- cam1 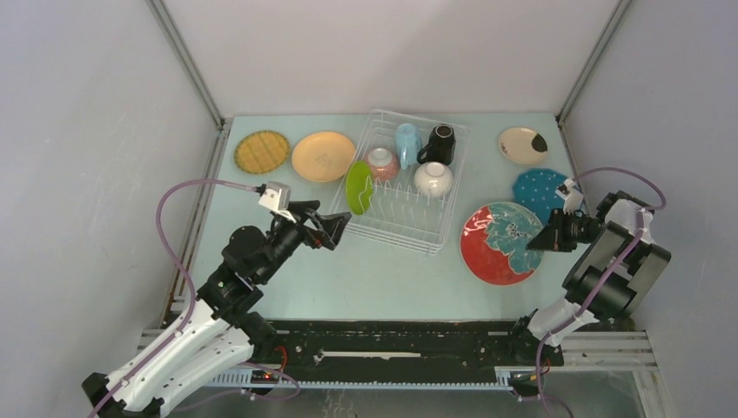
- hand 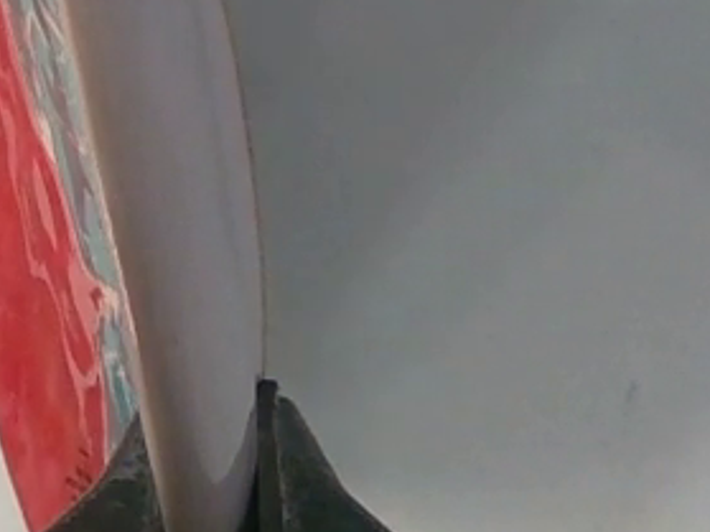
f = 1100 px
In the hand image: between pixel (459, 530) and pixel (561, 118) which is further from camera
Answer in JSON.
{"answer": "pixel (459, 530)"}

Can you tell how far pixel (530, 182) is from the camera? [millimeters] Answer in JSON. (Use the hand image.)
{"answer_mm": 202}

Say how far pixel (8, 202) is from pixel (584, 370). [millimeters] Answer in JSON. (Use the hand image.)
{"answer_mm": 110}

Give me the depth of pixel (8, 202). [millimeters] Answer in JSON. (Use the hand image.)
{"answer_mm": 200}

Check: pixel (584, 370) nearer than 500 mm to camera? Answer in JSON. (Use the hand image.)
{"answer": true}

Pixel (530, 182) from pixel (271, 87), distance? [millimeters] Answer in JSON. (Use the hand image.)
{"answer_mm": 58}

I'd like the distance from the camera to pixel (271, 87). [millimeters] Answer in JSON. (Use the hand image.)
{"answer_mm": 224}

